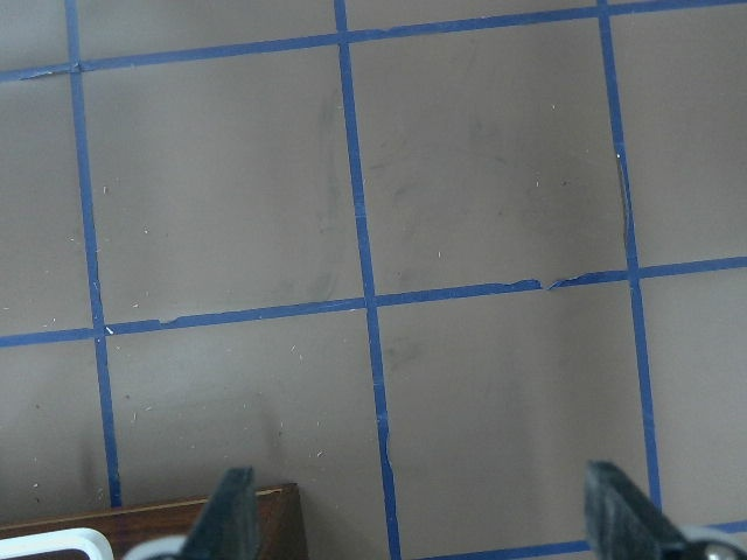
Determine whether the handle at <89, 541> is positioned to the right of the gripper in the frame. Return a boolean. Answer: False
how far do I still have to push forward to be even with the handle at <89, 541>
Give it in m. Answer: 0.176
image from the wrist: is it up or down to get on the handle at <89, 541> Answer: down
